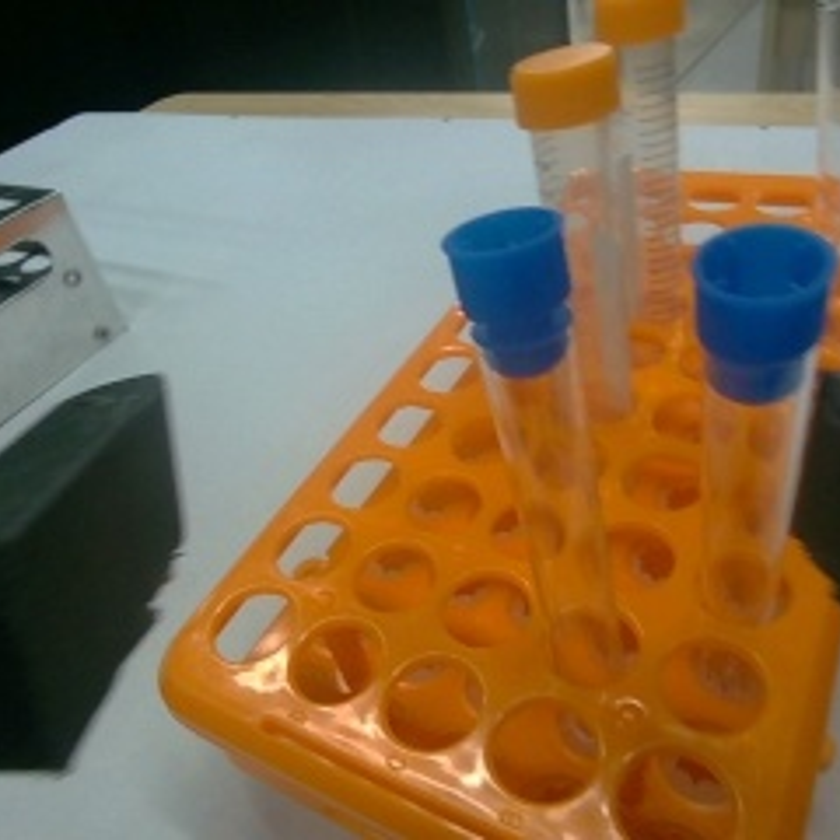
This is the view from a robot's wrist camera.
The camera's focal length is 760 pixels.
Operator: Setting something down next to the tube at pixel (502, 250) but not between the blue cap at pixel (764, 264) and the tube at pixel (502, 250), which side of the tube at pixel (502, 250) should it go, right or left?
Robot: left
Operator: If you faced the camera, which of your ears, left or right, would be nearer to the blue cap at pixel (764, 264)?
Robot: left
